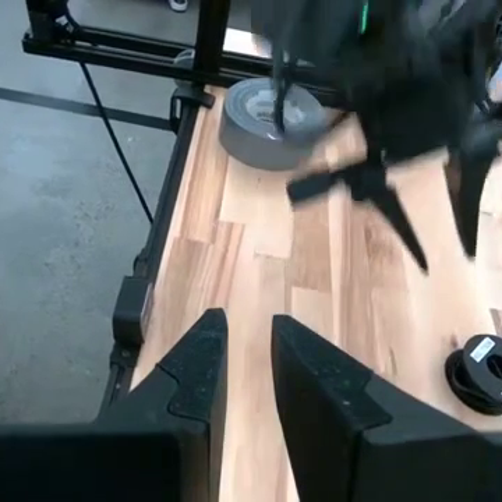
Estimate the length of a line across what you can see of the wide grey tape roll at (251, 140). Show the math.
Physical size ≈ 12.5 cm
Opposite edges: (223, 113), (319, 137)
Size in the image = √((319 - 223)² + (137 - 113)²) = 99 px
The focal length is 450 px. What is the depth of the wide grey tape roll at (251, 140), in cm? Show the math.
Distance = focal length · physical size / size in the image = 450 · 12.5 / 99 = 56.8 cm
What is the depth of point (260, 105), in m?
0.604
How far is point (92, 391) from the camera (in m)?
1.154
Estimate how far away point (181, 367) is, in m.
0.075
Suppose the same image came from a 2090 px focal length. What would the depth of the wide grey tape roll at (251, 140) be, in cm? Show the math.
Distance = focal length · physical size / size in the image = 2090 · 12.5 / 99 = 263.9 cm
